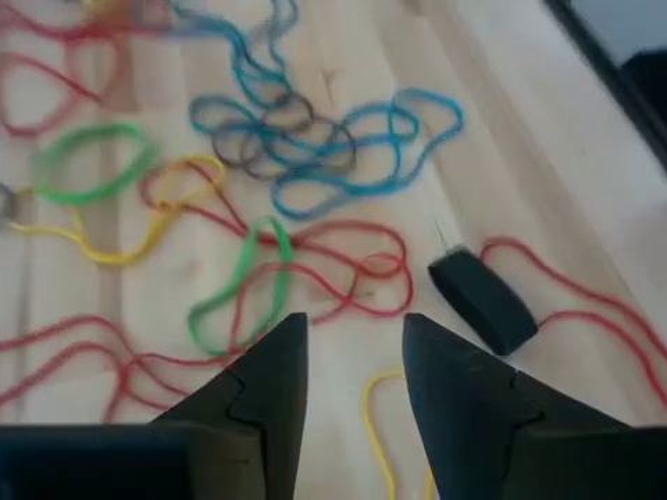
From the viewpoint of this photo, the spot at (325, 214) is 244 mm away.
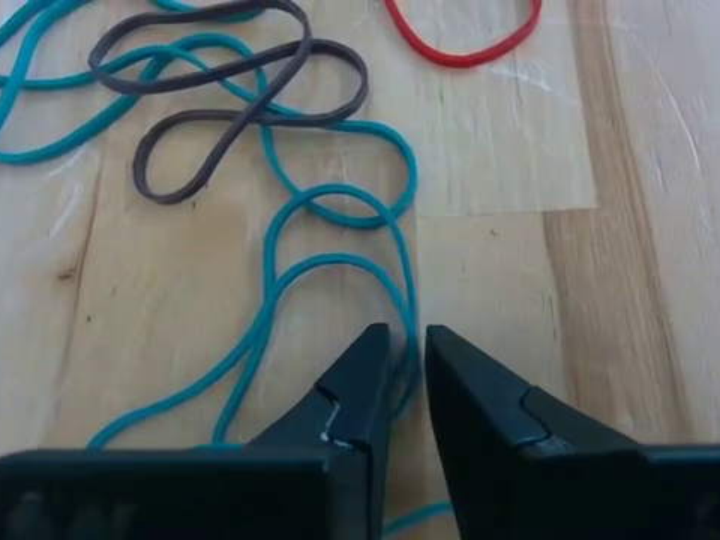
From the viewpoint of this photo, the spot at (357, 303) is 116 mm away.
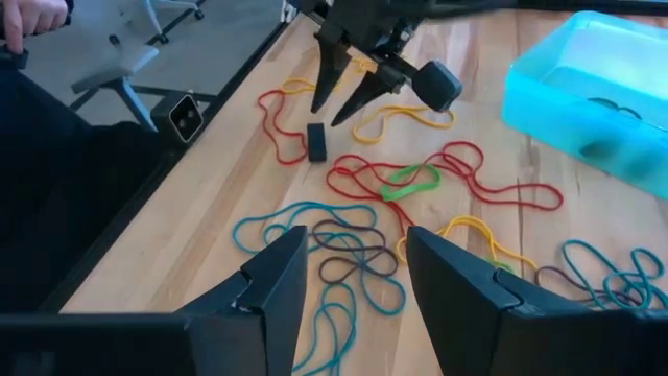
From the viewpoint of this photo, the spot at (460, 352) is 74 mm away.
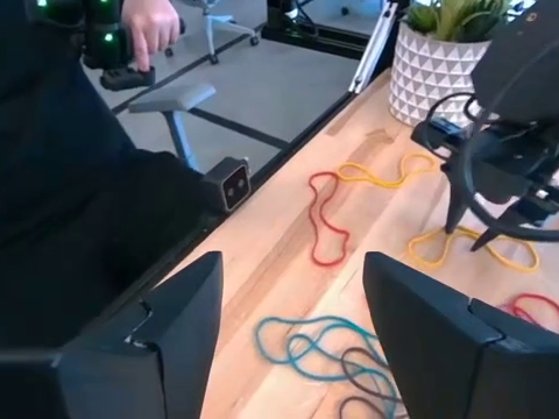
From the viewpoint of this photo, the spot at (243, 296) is 357 mm away.
